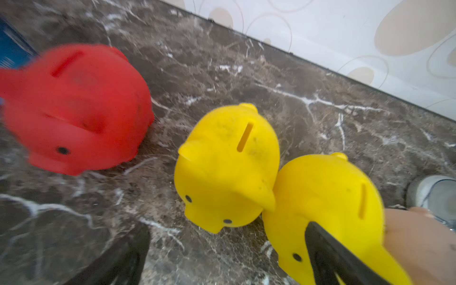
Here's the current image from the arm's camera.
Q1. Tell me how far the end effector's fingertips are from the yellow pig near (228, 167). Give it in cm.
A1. It's 4.1 cm.

